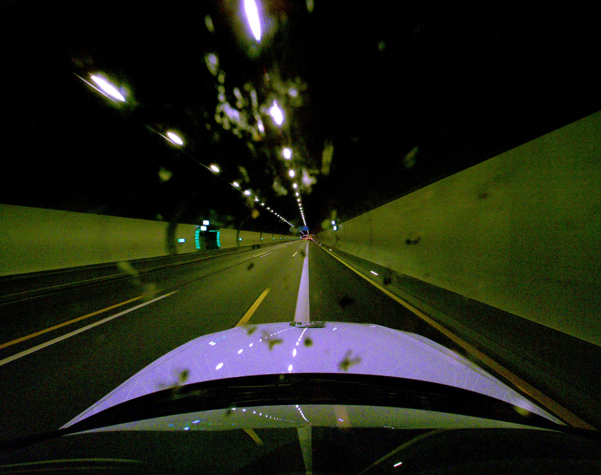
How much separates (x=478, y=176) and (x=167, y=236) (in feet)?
75.0

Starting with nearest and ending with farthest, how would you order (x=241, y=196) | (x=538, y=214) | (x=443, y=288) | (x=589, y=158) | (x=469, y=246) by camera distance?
(x=589, y=158)
(x=538, y=214)
(x=469, y=246)
(x=443, y=288)
(x=241, y=196)

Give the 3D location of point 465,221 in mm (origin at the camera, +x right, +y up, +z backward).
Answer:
(3997, 365, -5593)

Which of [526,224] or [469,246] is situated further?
[469,246]

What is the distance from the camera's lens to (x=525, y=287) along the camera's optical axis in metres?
3.91

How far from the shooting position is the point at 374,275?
8.49 m

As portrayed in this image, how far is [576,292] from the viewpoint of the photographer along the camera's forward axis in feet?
10.4

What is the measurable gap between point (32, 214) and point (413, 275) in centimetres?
1676

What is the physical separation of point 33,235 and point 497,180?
1772cm

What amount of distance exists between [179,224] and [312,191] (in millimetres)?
14144

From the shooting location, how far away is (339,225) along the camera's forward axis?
2670 cm

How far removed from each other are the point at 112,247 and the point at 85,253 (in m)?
1.84

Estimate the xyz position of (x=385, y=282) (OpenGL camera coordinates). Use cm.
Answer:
(254, -145, -709)

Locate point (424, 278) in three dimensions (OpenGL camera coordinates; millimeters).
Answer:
(3762, -1315, -7075)

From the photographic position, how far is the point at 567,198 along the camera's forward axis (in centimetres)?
340

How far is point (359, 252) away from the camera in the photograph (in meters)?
16.3

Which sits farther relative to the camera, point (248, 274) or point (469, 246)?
point (248, 274)

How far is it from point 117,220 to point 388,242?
1716cm

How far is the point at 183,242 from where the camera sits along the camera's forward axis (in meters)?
23.3

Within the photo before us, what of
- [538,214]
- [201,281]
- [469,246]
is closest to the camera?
[538,214]

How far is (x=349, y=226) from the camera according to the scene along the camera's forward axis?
20634 mm

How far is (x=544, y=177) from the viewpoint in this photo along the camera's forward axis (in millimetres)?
3680

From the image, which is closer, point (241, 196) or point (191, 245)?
point (191, 245)
